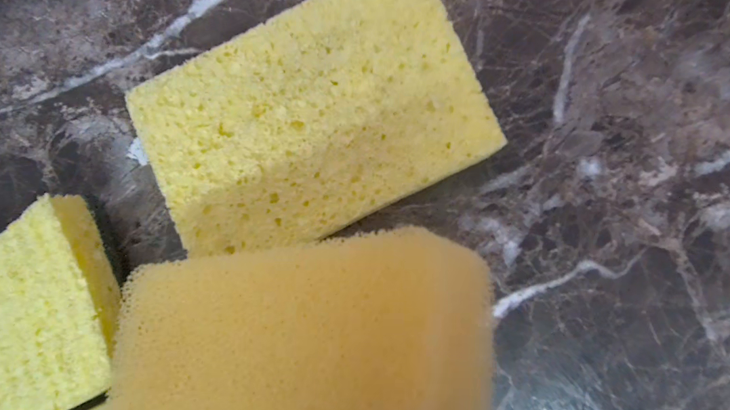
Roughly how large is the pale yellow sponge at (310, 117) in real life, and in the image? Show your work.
Real size: about 12.2 cm
Edge pixels: (161, 190), (461, 45)
Size in pixels = sqrt((461 - 161)^2 + (190 - 45)^2) = 333 px
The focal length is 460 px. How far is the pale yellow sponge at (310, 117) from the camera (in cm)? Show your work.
Distance from the camera = focal length * real size / size in pixels = 460 * 12.2 / 333 = 16.9 cm
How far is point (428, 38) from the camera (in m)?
0.168
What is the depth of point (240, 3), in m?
0.187
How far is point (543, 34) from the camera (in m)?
0.181
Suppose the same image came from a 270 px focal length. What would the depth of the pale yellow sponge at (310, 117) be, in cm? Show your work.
Distance from the camera = focal length * real size / size in pixels = 270 * 12.2 / 333 = 9.9 cm
